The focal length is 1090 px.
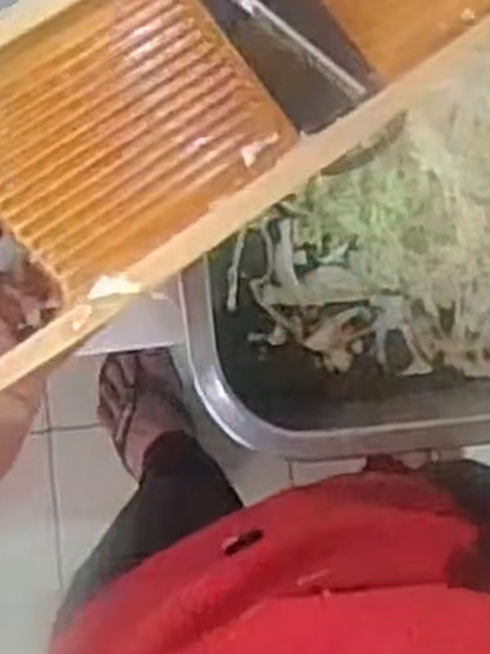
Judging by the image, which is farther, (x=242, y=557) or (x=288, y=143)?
(x=242, y=557)

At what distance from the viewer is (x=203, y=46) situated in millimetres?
377

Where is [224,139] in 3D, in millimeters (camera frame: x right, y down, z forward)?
(-7, -66, 378)

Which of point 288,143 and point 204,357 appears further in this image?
point 204,357

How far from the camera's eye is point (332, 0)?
393 mm

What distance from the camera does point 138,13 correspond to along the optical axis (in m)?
0.37

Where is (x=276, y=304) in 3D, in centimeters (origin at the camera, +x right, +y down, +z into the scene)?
(1.6, -1.2, 56.2)

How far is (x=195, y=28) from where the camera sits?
376mm

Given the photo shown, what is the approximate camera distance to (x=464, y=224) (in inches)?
21.45

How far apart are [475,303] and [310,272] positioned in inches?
3.39

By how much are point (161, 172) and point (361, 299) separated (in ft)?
0.71

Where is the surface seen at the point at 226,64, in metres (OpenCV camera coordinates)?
(-0.006, -0.093, 0.379)

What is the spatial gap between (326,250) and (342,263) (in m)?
0.01

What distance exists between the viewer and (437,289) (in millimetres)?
563

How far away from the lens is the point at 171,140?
37.4cm

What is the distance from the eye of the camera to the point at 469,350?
571 mm

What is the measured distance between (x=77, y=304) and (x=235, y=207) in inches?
2.47

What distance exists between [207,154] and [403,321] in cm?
22.2

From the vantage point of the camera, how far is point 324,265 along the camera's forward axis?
56.7 centimetres

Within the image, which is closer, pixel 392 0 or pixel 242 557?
pixel 392 0

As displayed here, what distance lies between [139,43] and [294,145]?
0.07 meters
